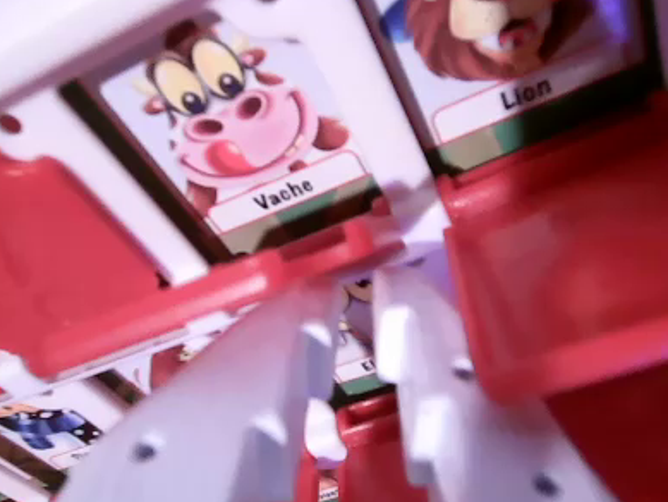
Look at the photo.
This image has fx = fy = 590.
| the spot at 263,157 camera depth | 7 centimetres |
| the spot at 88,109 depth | 6 centimetres |
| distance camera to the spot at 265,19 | 5 centimetres |
